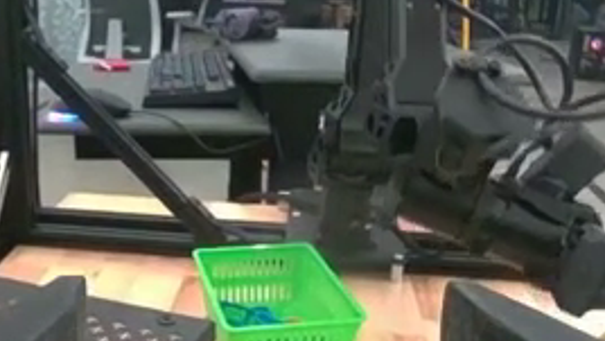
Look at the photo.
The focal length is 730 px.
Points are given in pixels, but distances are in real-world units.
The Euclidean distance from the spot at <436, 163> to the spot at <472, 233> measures 6 cm.
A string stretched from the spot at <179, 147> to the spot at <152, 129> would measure 5 cm.
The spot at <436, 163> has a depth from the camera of 52 cm.
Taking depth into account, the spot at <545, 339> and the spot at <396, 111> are 49 cm apart.
